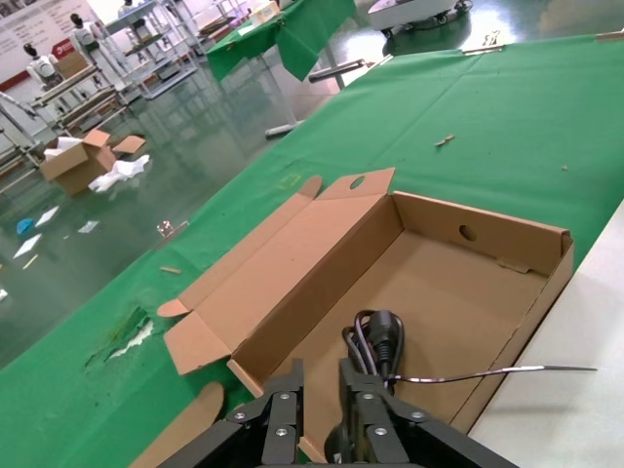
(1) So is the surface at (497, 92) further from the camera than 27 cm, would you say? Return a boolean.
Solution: True
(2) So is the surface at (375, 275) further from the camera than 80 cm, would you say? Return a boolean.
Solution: False
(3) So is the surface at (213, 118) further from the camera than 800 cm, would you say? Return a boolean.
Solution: False
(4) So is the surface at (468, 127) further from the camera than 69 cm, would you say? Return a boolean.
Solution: False
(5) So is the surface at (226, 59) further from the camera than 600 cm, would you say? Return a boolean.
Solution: False
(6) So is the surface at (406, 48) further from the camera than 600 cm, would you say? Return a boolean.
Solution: False
